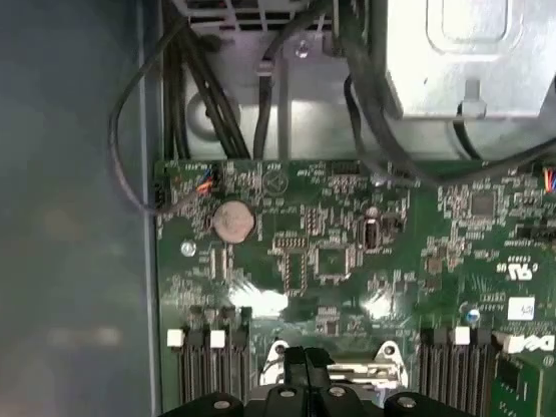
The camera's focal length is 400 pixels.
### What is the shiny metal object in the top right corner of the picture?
It is a boxy silver metal housing inside the computer case.

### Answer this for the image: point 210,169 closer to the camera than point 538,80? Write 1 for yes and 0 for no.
0

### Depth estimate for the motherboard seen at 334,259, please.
I'd say 19.9 centimetres.

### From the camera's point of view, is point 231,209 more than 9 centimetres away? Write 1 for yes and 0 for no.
1

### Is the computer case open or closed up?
The computer case is open, with its insides showing.

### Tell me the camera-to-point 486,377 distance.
Close to 19.6 centimetres.

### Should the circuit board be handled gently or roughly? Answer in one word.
Gently

